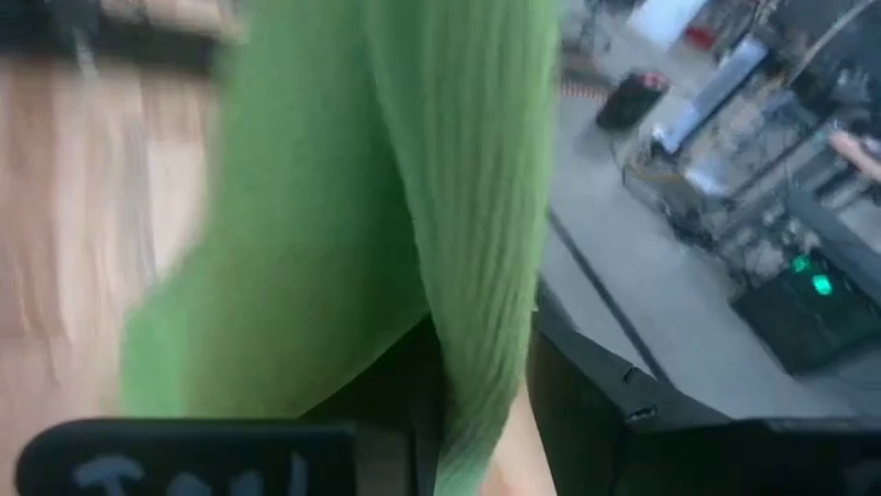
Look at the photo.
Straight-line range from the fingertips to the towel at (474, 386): 0.03 m.
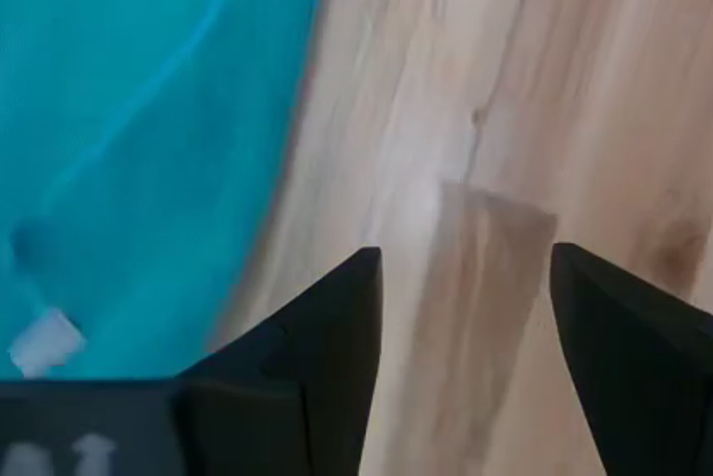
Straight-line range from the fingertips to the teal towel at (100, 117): 0.17 m.
